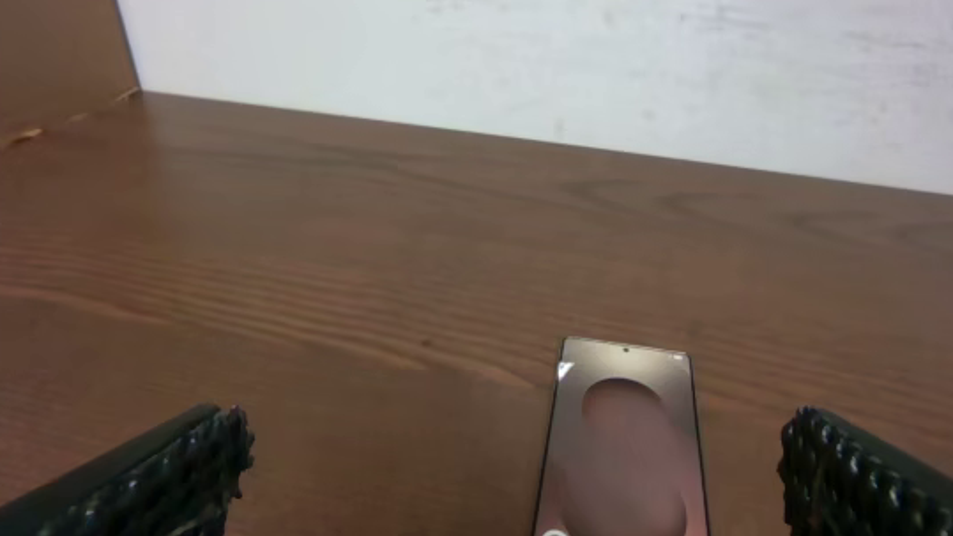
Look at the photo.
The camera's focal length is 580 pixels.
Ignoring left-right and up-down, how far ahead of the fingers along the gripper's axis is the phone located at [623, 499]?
4.2 inches
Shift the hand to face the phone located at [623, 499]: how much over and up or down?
Right: 1.9 inches, then down: 5.8 inches
